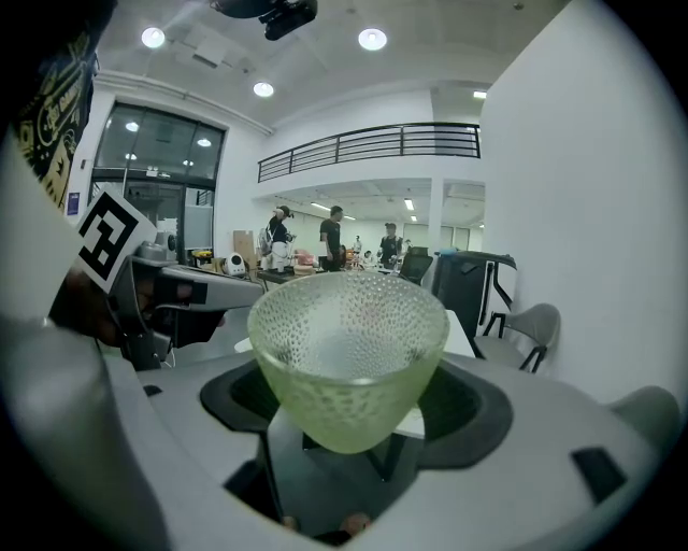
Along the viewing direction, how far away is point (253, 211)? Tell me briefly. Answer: Approximately 4.78 metres.
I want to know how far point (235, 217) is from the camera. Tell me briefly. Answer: 4.31 metres or so.
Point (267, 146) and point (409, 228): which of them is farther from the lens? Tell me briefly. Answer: That's point (409, 228).
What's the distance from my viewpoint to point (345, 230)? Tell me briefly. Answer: It's roughly 6.93 metres from the lens.
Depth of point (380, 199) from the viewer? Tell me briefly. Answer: It's roughly 4.46 metres from the lens.
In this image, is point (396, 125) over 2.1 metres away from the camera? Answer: Yes
